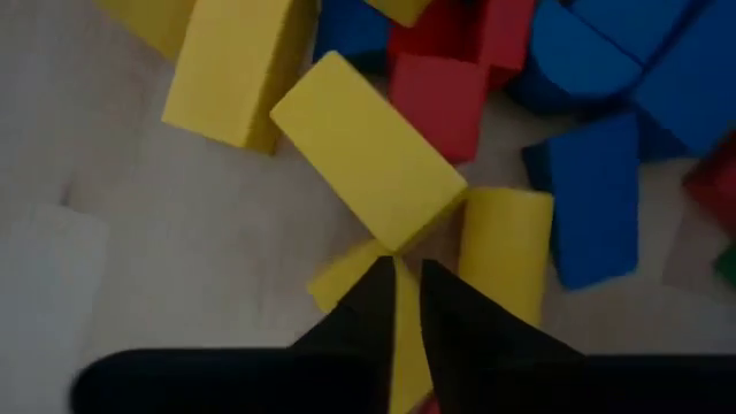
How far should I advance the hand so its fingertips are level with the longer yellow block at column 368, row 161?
1.2 cm
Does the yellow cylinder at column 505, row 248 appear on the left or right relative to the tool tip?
right
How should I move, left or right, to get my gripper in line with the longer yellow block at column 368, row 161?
left
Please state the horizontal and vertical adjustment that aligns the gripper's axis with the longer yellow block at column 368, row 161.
1.1 cm to the left and 3.0 cm up
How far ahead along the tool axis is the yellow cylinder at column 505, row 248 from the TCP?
1.4 cm
